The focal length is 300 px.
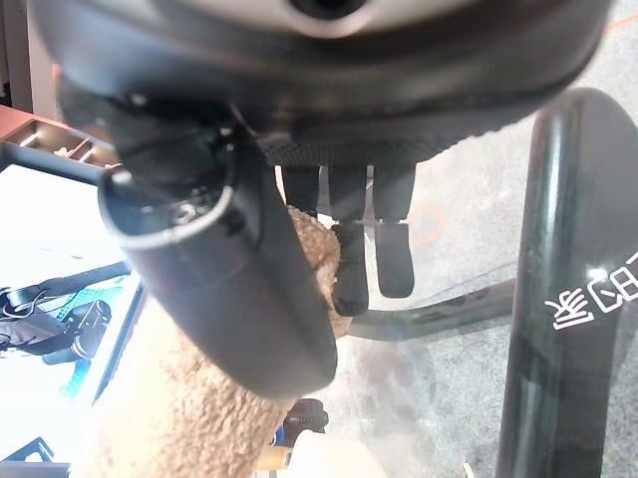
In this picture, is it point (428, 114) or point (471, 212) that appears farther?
point (471, 212)

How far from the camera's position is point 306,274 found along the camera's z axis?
2.91 inches

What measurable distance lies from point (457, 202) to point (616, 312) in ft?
2.184

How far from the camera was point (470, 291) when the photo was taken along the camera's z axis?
0.691 m

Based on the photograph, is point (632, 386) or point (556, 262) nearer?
point (632, 386)

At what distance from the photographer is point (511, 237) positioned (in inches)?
25.24

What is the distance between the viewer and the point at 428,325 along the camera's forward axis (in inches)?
29.95

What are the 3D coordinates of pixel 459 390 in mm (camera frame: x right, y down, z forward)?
(325, 328, 697)

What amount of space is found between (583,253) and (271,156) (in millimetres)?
228

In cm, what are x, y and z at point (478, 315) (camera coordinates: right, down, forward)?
(34.9, 14.4, 65.9)

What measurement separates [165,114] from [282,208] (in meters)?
0.027

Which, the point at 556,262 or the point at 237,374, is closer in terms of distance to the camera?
the point at 237,374

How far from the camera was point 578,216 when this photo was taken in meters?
0.208

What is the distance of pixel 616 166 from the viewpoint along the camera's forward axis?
0.193 meters

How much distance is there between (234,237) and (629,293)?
0.761ft

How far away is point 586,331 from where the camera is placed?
0.191 m

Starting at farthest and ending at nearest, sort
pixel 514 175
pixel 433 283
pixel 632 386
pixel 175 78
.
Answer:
pixel 433 283
pixel 514 175
pixel 632 386
pixel 175 78

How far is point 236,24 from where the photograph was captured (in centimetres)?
4.1

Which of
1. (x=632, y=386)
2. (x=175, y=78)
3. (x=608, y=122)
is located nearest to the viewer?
(x=175, y=78)

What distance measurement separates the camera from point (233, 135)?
55 millimetres

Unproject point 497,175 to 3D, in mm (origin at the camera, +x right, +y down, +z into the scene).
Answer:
(417, -172, 699)

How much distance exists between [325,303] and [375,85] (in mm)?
70

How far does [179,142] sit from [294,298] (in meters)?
0.039
